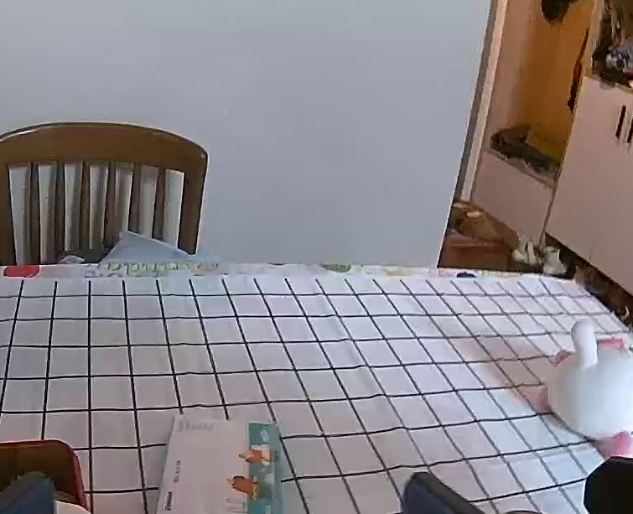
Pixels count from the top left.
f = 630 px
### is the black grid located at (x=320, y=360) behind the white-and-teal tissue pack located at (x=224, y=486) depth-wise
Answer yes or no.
yes

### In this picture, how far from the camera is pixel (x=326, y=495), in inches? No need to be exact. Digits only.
17

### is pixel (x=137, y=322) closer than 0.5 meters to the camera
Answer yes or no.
no

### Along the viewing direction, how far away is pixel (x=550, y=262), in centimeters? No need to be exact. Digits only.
283

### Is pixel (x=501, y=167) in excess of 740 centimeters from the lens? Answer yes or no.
no

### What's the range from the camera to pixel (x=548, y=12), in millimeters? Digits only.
3060

